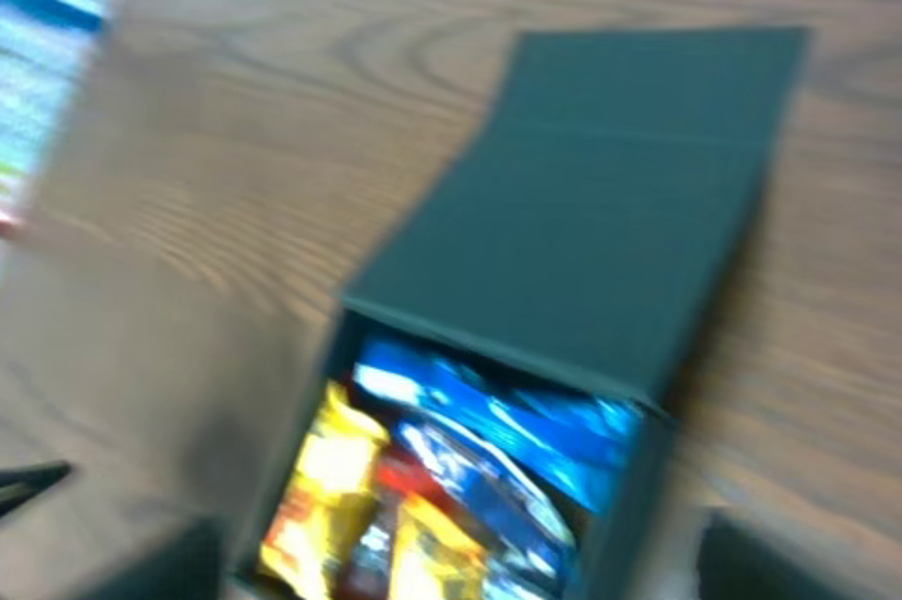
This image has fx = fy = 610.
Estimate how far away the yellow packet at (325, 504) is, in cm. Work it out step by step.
Physical span ≈ 11.2 cm
Edges: (294, 591), (359, 413)
Apparent span = √((359 − 294)² + (591 − 413)²) = 189 px
Depth = focal length × physical span / apparent span = 610 × 11.2 / 189 = 36.1 cm
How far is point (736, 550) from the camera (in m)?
0.084
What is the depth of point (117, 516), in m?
0.560
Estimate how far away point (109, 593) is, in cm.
6.7
